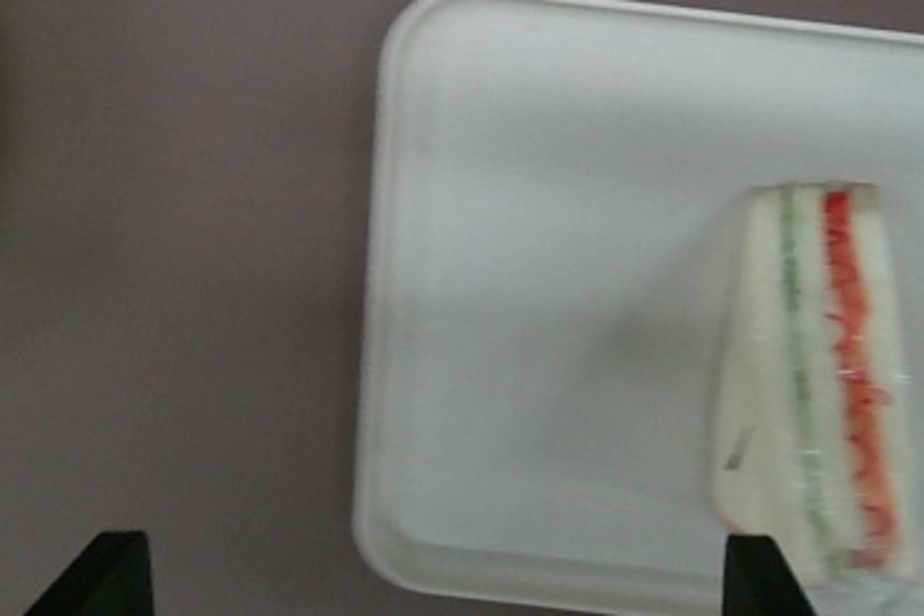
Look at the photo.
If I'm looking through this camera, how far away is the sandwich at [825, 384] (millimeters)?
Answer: In camera coordinates, the sandwich at [825, 384] has a depth of 334 mm.
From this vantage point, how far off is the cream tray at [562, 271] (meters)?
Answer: From the lens, the cream tray at [562, 271] is about 0.40 m away.
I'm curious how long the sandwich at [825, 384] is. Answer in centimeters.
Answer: A ruler laid along the sandwich at [825, 384] would read about 15 cm.
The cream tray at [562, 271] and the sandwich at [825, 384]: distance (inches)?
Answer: The cream tray at [562, 271] and the sandwich at [825, 384] sit about 4 in from each other.
